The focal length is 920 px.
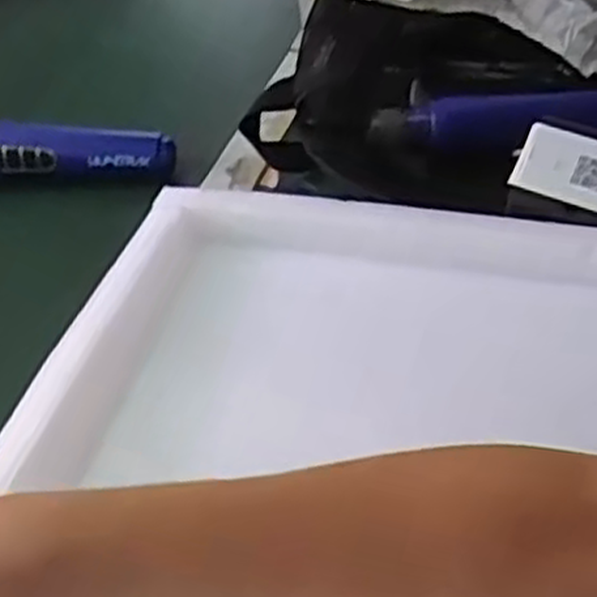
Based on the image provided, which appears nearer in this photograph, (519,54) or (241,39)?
(519,54)

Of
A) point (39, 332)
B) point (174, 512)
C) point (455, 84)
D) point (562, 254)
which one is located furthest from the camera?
point (455, 84)

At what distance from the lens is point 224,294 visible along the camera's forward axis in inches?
22.50

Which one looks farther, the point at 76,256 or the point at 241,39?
the point at 241,39

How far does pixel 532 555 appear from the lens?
1.120 ft

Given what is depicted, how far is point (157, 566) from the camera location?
30.7cm

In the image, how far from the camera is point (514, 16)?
26.57 inches

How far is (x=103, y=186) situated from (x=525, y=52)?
1.080 ft

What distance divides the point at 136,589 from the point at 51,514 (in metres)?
0.043

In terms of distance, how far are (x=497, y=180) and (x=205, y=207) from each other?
0.681 feet

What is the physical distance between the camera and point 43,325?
639 millimetres

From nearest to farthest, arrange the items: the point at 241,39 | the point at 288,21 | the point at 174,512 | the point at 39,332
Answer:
the point at 174,512, the point at 39,332, the point at 288,21, the point at 241,39

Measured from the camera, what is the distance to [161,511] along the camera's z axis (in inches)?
12.21

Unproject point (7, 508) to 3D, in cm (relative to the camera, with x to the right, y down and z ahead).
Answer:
(-9.2, 6.7, 29.2)

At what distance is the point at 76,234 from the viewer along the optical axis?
69.2cm

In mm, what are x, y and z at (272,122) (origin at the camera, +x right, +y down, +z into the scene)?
(-19, -131, 697)

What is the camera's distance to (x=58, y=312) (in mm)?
645

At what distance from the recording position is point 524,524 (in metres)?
0.341

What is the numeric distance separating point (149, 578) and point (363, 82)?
478mm

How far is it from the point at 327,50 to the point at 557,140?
0.585ft

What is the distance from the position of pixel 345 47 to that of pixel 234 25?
0.493 m

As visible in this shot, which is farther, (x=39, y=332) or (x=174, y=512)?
(x=39, y=332)

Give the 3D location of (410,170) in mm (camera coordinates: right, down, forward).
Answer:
(78, -89, 646)
